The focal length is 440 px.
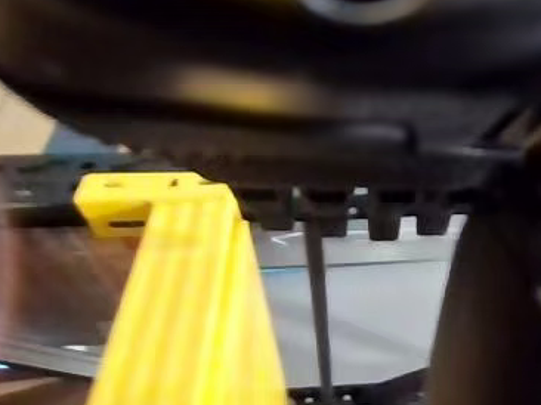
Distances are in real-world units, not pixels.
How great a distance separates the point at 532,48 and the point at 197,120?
0.04 metres

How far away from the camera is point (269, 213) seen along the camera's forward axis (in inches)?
4.37

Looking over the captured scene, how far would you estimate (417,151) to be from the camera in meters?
0.05

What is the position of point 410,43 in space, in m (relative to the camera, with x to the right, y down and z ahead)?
(0.013, -0.015, 0.043)

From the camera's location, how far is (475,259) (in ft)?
0.18

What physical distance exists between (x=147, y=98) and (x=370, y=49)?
0.078 ft

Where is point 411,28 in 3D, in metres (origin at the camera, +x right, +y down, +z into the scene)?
(0.013, -0.016, 0.042)

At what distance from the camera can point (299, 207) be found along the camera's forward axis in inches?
4.17

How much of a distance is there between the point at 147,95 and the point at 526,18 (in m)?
0.04

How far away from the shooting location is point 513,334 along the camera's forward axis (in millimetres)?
44

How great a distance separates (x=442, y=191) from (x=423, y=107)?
2.6cm

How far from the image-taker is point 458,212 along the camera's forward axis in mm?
72

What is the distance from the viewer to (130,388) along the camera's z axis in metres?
0.12

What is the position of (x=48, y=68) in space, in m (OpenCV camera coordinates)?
(-0.022, -0.013, 0.052)

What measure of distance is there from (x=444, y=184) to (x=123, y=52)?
41mm

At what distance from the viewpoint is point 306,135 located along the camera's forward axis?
5.2 cm

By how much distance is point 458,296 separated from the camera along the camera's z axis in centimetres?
5.7
